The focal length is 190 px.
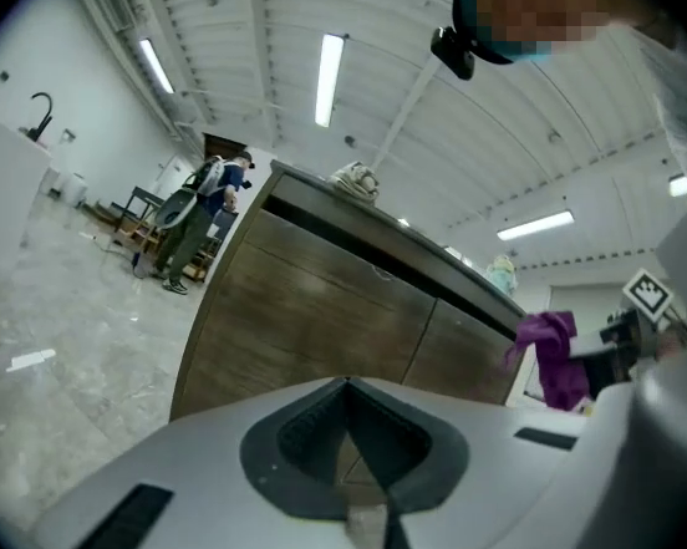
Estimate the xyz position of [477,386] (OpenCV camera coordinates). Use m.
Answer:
(0.333, 0.272, 0.363)

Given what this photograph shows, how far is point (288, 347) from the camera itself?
0.964 ft

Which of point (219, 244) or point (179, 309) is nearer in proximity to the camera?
point (179, 309)

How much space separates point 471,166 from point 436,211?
125.3 centimetres

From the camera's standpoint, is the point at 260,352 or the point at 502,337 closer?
the point at 260,352

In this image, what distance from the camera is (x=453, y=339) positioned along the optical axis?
0.356m

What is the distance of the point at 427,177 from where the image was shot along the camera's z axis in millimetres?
2609

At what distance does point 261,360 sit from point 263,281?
13.3cm

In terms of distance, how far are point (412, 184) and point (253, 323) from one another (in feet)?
11.062

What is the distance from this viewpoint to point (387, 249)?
33.6 centimetres

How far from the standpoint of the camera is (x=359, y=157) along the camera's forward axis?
9.429 feet

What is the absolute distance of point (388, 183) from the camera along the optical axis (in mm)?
3185

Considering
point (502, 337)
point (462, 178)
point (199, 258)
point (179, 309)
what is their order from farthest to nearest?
point (199, 258), point (462, 178), point (179, 309), point (502, 337)

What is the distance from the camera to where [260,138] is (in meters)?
3.019

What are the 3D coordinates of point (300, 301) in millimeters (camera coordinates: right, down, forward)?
(-71, 45, 302)

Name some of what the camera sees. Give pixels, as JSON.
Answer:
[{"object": "tap", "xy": [36, 130]}]

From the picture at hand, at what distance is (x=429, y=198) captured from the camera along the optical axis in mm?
3054

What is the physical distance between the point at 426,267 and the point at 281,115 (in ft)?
11.677
